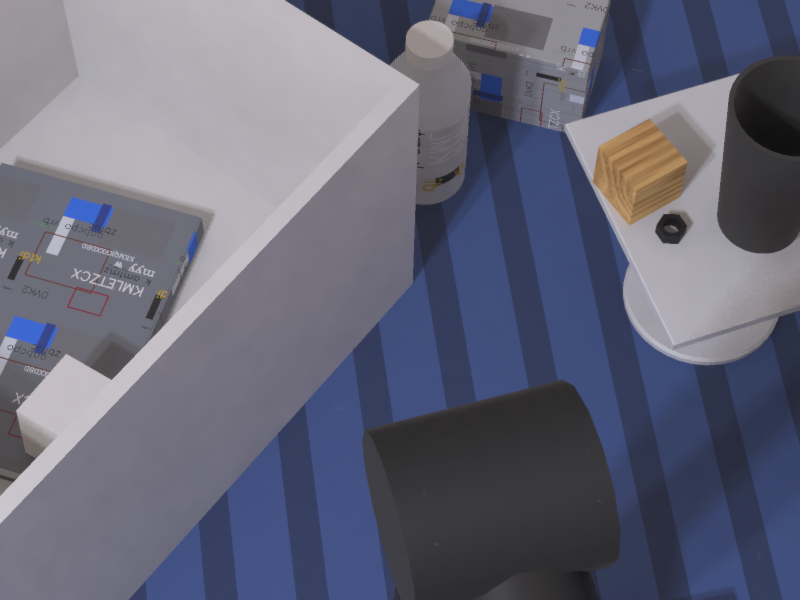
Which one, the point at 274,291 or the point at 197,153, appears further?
the point at 197,153

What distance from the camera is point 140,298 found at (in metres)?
1.28

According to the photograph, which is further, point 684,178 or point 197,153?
point 197,153

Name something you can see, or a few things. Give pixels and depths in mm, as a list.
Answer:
- cup (755, 170): 1100 mm
- bottle (437, 109): 1251 mm

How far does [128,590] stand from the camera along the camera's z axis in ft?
3.88

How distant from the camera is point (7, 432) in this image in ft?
4.02

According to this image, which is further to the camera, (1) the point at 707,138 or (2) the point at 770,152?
(1) the point at 707,138

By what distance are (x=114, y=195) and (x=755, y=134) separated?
1.416 feet

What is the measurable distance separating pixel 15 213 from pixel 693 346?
0.46m

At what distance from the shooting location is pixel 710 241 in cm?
118.4

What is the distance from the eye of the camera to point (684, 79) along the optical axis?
1.40 metres

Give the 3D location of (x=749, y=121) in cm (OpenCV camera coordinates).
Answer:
(20.5, -10.5, 114.9)

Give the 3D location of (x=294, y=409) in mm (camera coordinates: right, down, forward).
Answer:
(-67, 70, 1252)

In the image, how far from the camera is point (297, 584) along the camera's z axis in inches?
47.18

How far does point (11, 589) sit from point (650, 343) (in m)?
0.46

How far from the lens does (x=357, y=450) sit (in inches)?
49.03

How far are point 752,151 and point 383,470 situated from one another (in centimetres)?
47.9

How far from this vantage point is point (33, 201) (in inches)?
51.69
